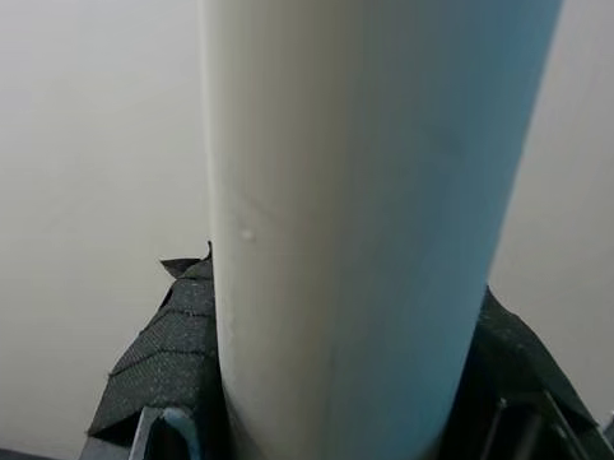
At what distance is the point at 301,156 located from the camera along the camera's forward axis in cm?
5.1

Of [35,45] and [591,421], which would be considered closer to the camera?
[591,421]

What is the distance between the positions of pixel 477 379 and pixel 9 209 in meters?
0.515

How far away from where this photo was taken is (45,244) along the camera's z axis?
1.587ft

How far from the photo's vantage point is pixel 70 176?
18.45 inches

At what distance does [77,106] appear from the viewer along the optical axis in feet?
1.489

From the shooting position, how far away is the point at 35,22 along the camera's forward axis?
438 millimetres

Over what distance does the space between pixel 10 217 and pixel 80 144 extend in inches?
4.06

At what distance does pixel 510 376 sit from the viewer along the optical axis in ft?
0.215

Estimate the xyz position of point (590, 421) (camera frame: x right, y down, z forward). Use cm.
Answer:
(3.4, 2.3, 6.4)

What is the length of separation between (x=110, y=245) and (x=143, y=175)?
7.6 cm

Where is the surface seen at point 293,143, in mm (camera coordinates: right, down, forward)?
(-1, -9, 51)

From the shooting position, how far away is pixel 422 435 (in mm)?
65

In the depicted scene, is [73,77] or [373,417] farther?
[73,77]

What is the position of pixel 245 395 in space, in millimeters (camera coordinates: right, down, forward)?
(-8, 20, 62)

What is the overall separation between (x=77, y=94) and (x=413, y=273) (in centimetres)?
47.0

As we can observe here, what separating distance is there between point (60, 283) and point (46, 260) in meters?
0.026

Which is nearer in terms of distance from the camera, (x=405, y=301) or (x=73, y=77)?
(x=405, y=301)

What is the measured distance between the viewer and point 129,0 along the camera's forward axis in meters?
0.431

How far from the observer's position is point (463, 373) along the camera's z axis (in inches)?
2.71

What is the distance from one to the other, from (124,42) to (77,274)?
22.2 cm
